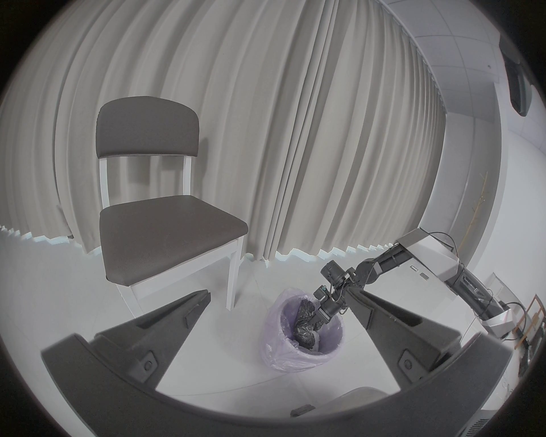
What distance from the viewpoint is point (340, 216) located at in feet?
3.657

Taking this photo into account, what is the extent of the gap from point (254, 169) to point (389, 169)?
130.5 cm

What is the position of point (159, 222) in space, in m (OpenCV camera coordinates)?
(-0.296, 0.007, 0.323)

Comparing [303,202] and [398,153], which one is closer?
[303,202]

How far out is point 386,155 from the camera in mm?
1087

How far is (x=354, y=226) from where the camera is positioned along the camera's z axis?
4.060ft

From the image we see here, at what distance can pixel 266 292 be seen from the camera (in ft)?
2.465

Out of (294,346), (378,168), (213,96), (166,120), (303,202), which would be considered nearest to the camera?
(294,346)

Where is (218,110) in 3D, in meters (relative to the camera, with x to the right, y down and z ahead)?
(-0.252, -0.500, 0.551)

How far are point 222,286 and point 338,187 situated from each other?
952 mm

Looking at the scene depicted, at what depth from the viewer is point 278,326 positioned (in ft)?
1.190

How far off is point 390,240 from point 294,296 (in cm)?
203.9

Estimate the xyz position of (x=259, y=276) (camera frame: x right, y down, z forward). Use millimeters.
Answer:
(-86, 345, 857)

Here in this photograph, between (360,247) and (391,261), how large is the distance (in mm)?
1465

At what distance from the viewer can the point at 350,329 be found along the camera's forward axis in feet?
1.966

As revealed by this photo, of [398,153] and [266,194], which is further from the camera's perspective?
[398,153]

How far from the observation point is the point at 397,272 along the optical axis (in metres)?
1.192

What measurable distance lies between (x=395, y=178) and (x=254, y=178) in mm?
1476

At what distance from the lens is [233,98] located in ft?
1.756

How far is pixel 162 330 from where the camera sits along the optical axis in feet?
0.154

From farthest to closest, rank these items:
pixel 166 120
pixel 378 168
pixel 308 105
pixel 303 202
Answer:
pixel 378 168 > pixel 303 202 > pixel 308 105 > pixel 166 120

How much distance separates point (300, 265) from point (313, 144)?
0.831 meters

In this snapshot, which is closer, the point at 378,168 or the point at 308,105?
the point at 308,105
